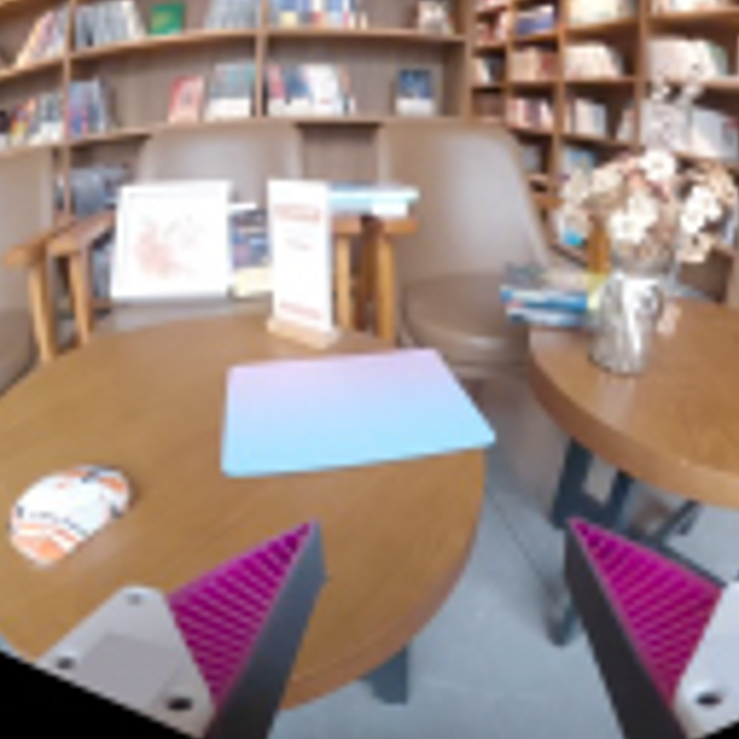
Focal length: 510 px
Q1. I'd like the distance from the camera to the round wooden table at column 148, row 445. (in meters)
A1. 0.473 meters

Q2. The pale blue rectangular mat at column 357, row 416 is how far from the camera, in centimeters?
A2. 52.2 centimeters

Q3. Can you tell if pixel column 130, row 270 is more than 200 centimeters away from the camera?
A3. no

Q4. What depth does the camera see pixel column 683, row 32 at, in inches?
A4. 68.6 inches

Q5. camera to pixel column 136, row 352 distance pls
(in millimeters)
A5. 650 millimeters

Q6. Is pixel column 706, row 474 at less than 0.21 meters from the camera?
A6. no

